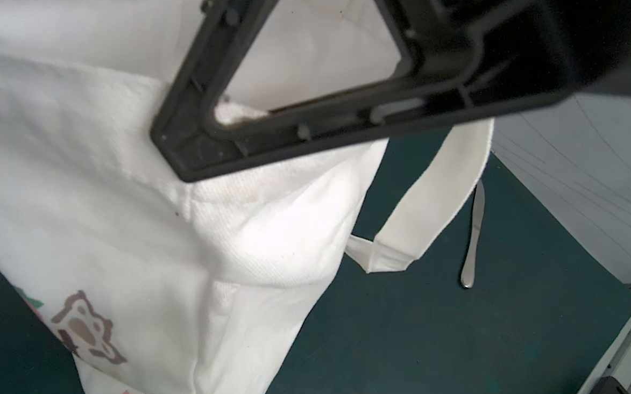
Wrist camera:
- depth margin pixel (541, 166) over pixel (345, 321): 27 centimetres
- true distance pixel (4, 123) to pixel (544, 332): 57 centimetres
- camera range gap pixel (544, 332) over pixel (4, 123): 39 centimetres
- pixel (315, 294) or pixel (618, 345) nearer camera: pixel (315, 294)
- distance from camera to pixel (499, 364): 44 centimetres
